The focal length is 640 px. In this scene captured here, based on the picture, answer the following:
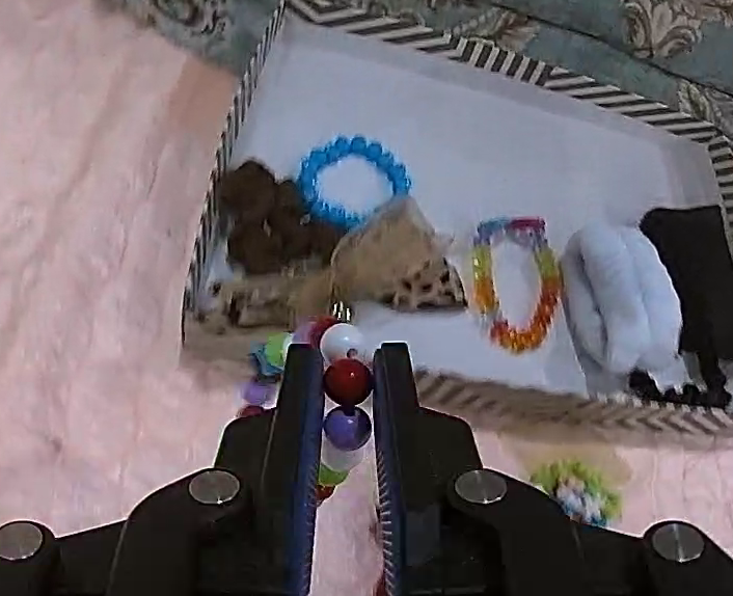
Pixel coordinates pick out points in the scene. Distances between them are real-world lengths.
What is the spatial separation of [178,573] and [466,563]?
36mm

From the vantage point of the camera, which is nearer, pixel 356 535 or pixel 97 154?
pixel 356 535

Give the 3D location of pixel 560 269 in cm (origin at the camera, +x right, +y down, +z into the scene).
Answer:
(10.8, -1.4, 34.5)

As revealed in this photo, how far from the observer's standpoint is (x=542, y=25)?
0.423m

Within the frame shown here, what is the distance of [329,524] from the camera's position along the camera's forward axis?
0.832ft

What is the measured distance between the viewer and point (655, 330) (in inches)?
11.79

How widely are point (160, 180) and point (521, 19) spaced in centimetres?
28.2

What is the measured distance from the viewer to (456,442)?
0.098 m

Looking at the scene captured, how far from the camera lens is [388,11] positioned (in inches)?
16.30

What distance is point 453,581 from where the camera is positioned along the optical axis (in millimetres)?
74

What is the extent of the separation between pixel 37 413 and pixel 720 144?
1.492 ft

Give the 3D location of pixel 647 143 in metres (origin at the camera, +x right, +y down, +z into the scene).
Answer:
(0.207, -0.107, 0.426)

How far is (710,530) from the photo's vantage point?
0.950 feet

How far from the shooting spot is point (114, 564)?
71 millimetres

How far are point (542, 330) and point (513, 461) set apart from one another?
0.073 metres

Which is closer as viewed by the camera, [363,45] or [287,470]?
[287,470]

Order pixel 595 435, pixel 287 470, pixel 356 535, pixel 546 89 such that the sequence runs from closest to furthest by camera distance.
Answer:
1. pixel 287 470
2. pixel 356 535
3. pixel 595 435
4. pixel 546 89

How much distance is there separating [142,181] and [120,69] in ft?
0.320

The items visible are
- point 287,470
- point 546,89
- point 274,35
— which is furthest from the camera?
point 546,89

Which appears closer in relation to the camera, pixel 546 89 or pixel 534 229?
pixel 534 229

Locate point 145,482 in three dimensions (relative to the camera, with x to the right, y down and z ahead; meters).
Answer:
(-0.087, 0.076, 0.240)

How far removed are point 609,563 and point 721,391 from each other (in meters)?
0.301

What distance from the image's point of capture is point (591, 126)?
0.417 meters
